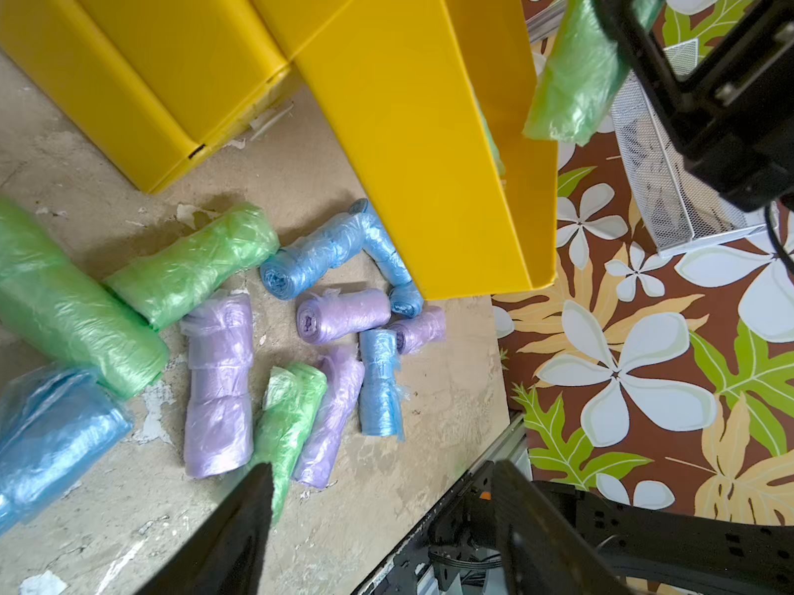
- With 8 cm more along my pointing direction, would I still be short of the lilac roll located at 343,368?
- yes
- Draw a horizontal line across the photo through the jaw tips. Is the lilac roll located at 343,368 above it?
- yes
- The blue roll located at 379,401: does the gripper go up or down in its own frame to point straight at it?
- down
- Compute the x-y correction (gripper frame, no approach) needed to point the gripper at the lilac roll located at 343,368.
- left: 3.9 cm, then down: 9.8 cm
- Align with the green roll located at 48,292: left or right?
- left
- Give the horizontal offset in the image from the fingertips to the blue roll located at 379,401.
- left: 0.8 cm
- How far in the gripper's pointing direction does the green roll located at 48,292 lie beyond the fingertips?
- 7.5 cm
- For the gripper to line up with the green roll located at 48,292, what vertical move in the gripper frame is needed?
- up: 1.9 cm
